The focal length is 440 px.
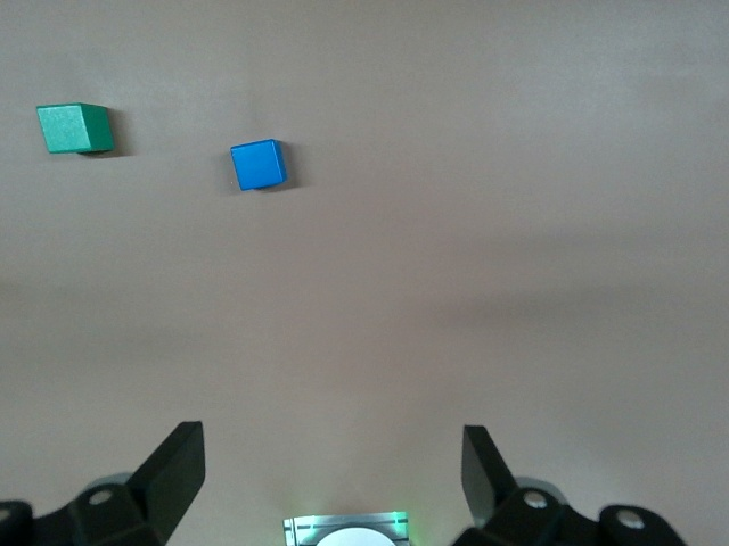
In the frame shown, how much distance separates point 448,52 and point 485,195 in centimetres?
17.4

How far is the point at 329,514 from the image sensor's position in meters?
0.685

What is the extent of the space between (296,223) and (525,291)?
31.8 cm

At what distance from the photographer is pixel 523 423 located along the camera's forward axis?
2.138 ft

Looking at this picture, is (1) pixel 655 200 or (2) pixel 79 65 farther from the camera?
(1) pixel 655 200

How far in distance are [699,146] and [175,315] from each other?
71.0 centimetres

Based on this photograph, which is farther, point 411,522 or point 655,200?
point 411,522

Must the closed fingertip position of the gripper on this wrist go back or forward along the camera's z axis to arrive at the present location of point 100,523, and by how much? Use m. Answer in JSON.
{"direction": "back", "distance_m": 0.067}

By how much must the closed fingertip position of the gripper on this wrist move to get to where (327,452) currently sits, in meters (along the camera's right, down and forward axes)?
(-0.048, 0.204, 0.489)

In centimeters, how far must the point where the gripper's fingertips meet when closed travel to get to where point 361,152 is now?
43.0

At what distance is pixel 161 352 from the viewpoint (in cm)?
60.1

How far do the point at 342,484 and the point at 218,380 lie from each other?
0.248 m

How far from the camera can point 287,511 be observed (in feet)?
2.233

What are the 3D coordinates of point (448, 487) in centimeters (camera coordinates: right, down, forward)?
(12.5, 32.9, 67.8)

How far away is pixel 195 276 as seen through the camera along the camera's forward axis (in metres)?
0.574

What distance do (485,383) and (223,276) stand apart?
39.3 cm

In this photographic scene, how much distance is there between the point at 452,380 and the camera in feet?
2.062

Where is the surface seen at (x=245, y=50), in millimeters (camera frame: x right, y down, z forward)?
(-141, -259, 505)

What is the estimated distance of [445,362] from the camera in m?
0.620

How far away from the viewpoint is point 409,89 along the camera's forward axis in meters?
0.522

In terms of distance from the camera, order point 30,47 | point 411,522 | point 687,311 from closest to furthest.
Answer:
point 30,47 → point 687,311 → point 411,522

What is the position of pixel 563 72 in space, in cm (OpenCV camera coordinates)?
(23.4, -24.3, 52.3)

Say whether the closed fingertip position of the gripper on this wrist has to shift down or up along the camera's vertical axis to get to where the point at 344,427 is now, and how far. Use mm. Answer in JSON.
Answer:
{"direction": "down", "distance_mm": 163}

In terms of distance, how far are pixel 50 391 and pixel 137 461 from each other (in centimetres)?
15.6

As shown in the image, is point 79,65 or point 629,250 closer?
point 79,65

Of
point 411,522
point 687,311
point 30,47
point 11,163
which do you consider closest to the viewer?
point 30,47

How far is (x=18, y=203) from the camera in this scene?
1.773ft
